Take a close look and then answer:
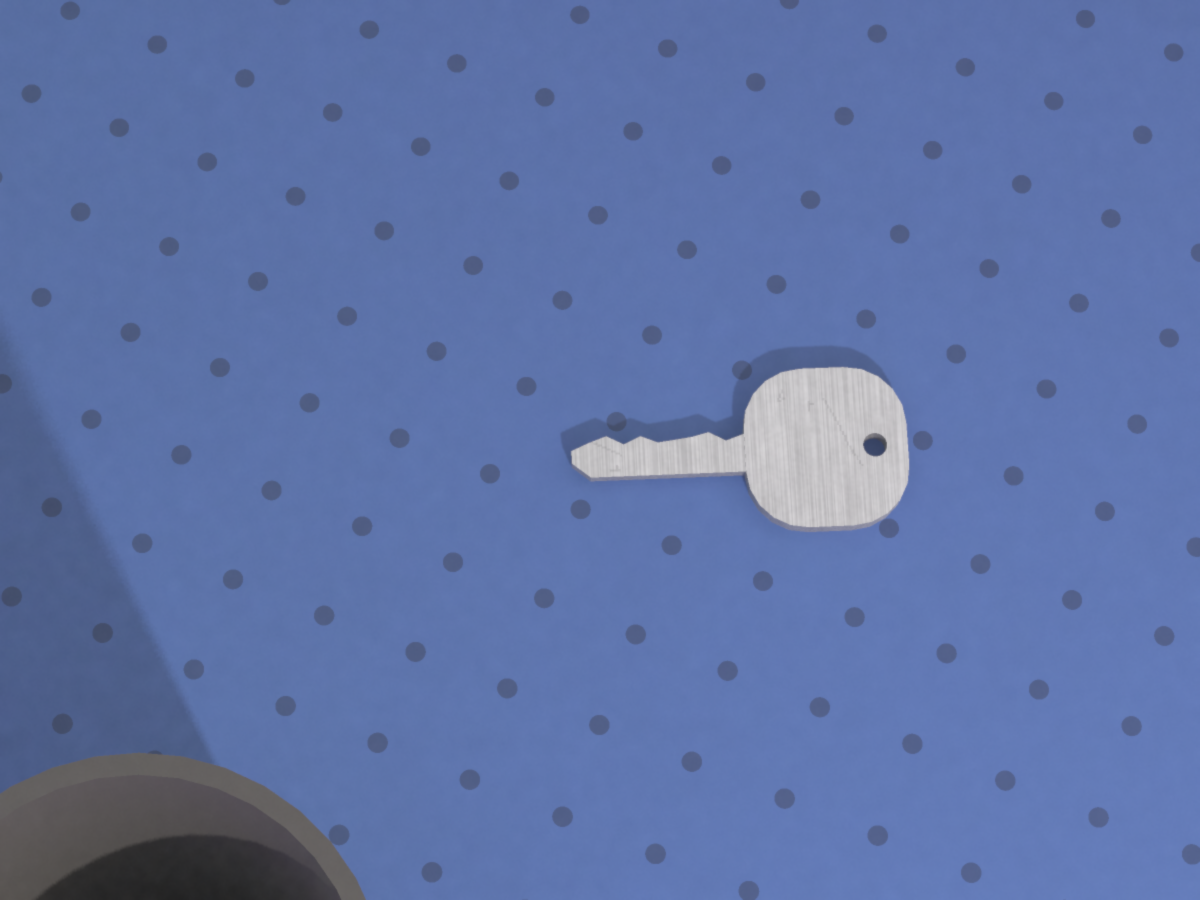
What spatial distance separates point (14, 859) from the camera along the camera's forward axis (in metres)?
0.483

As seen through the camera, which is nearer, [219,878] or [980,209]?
[219,878]

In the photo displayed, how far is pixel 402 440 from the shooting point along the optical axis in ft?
1.884

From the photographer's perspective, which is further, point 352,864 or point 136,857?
point 352,864

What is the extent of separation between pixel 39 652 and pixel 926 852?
147 millimetres

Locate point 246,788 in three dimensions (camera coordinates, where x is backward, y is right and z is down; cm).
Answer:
(-46.8, -4.8, 4.6)

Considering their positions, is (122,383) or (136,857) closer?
(136,857)

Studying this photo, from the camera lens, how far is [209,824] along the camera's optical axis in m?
0.488

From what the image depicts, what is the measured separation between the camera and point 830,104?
0.591 m

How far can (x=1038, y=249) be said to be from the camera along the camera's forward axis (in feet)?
1.921

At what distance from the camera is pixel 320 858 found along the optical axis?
1.528 feet

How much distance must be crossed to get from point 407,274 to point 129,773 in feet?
0.454

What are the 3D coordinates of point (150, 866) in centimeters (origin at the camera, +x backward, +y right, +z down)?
(-51.4, -6.7, 6.2)

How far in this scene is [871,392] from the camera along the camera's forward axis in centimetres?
57.5

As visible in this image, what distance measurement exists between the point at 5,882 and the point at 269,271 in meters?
0.133

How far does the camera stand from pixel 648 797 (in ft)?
1.840
